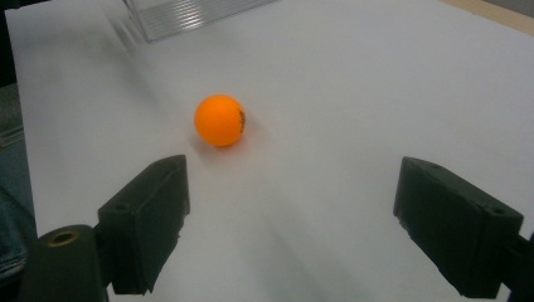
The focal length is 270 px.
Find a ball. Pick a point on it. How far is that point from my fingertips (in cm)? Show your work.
Where the fingertips would meet: at (288, 166), depth ≈ 11.2 cm
Ball: at (221, 120), depth ≈ 20.1 cm
Forward = object depth − fingertip depth = 20.1 − 11.2 = 8.9 cm
Right of the fingertips ≈ -4.2 cm
Down from the fingertips ≈ -2.9 cm
Straight-line distance = √(forward² + right² + down²) = √(8.9² + (-4.2)² + (-2.9)²) = 10.3 cm
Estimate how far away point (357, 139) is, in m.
0.231
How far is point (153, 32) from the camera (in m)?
0.345
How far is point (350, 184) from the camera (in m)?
0.204
